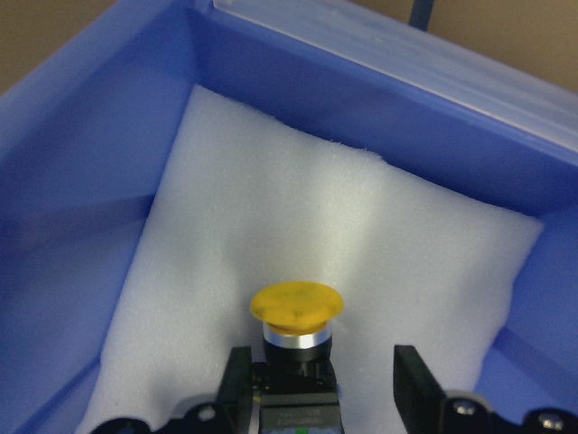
### Quick one: the spot at (149, 123) or the spot at (116, 354), which is farther out from the camera?
A: the spot at (116, 354)
B: the spot at (149, 123)
A

### How far off is the spot at (348, 400) from whoever took this picture?
A: 0.118 m
B: 0.355 m
C: 0.205 m
C

### Tell me the distance from the camera to the yellow button located at (295, 309).
A: 0.275 m
B: 0.172 m
B

